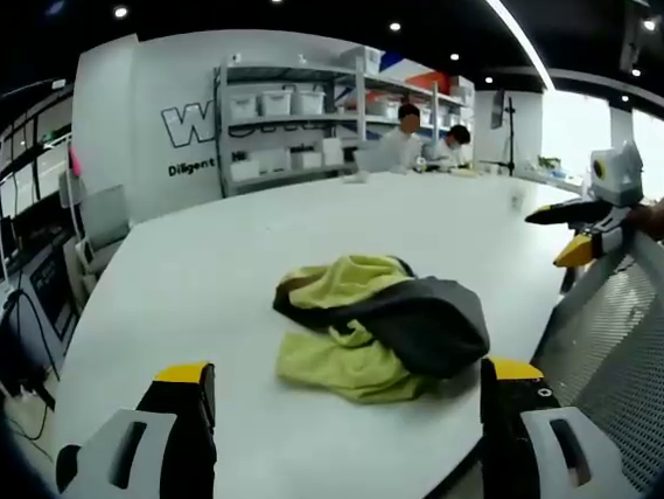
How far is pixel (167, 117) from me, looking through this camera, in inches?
75.4
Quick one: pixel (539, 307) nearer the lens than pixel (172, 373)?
Nope
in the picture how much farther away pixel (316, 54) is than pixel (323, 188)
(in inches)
58.4
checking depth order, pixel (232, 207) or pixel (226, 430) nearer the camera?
pixel (226, 430)
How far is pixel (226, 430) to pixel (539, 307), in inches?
15.8
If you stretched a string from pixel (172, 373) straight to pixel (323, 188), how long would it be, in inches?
42.2
